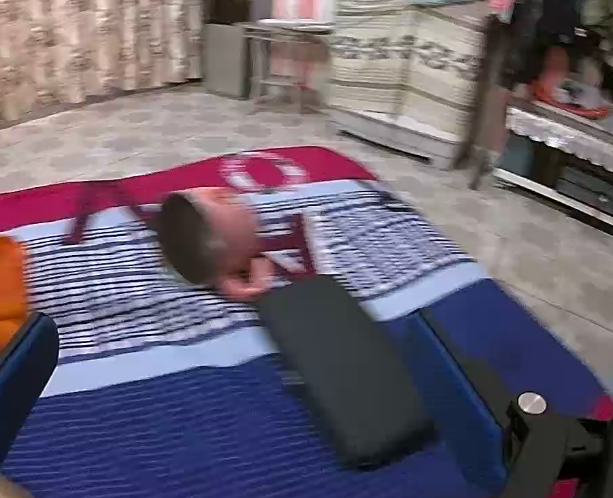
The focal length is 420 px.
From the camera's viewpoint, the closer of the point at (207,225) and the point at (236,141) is the point at (207,225).
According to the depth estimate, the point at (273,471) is 22cm from the camera.
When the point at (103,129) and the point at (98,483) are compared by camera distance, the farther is the point at (103,129).
